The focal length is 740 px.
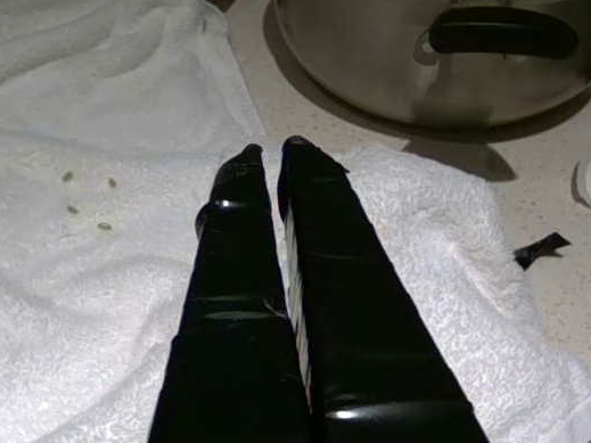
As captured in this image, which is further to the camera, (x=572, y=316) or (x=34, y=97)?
(x=34, y=97)

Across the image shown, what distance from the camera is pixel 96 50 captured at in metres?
0.53

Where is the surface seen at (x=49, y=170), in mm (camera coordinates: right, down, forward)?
(-151, -31, 438)

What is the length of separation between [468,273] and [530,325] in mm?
31

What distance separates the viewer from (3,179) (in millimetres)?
430

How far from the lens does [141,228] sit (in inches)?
16.12

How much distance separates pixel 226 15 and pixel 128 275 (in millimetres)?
284

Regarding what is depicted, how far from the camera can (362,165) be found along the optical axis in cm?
34.6

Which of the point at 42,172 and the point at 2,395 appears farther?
the point at 42,172

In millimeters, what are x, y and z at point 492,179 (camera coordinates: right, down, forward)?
(121, -26, 469)

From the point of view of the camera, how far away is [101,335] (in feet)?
1.17

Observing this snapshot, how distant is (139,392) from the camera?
12.67 inches

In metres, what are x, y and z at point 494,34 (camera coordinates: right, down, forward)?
(0.102, -0.096, 0.387)

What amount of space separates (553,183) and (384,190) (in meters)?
0.18

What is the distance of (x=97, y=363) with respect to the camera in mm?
344

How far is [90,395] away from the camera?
33.1 centimetres

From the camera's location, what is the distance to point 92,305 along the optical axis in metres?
0.37

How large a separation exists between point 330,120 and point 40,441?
0.29 meters

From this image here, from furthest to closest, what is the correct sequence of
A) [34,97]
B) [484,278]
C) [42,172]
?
[34,97]
[42,172]
[484,278]

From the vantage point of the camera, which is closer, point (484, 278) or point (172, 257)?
point (484, 278)

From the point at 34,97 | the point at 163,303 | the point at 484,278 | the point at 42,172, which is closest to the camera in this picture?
the point at 484,278

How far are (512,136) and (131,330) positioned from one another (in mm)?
287

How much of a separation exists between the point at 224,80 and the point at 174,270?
0.19m
